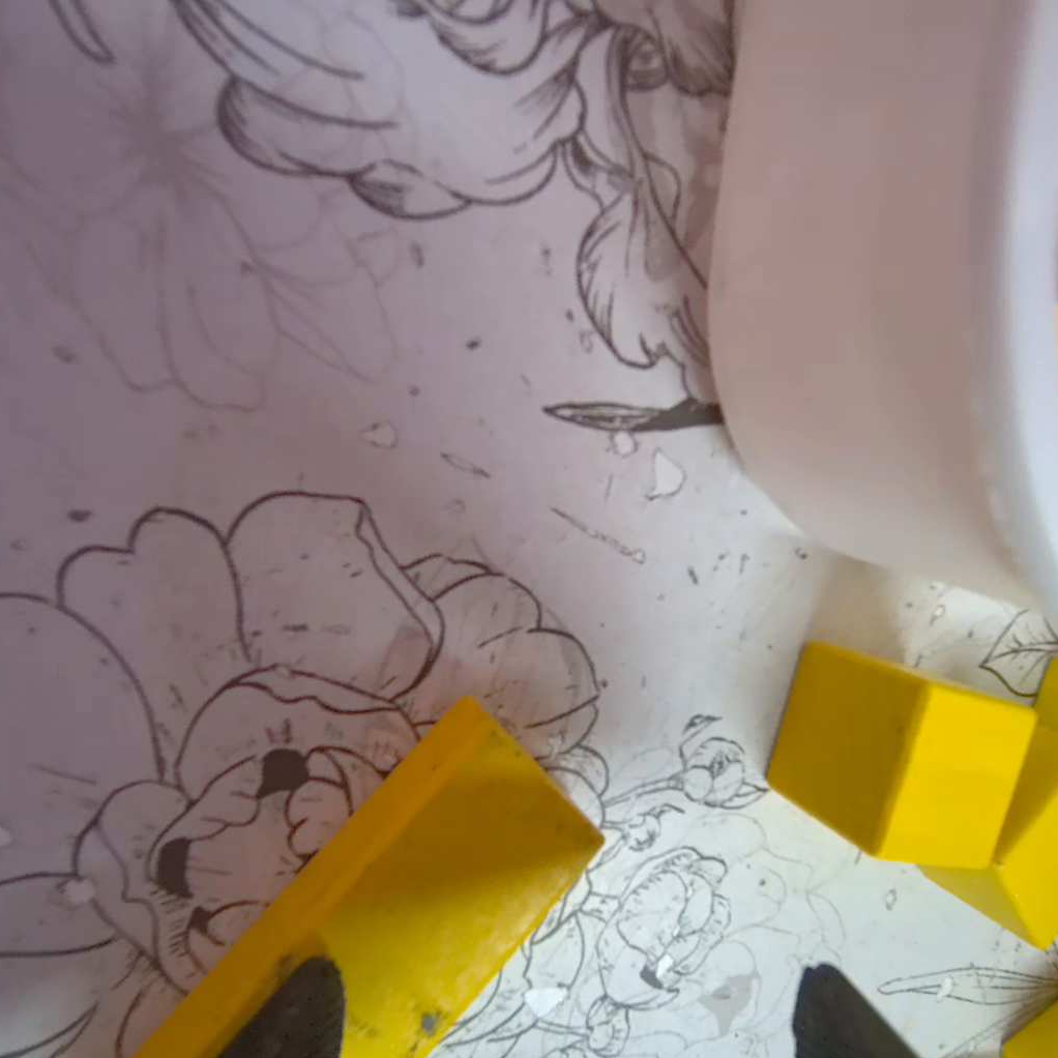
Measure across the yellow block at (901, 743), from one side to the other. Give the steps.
Real span: about 2.9 cm
Opposite edges: (866, 852), (923, 676)
Apparent span = sqrt((923 - 866)^2 + (852 - 676)^2) = 185 px
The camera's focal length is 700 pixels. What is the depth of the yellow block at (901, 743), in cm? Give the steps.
Depth = focal length * real span / apparent span = 700 * 2.9 / 185 = 11.0 cm
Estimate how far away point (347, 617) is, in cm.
10.4
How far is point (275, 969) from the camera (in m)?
0.095
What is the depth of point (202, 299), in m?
0.090
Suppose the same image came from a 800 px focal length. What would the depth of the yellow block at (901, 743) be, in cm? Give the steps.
Depth = focal length * real span / apparent span = 800 * 2.9 / 185 = 12.5 cm
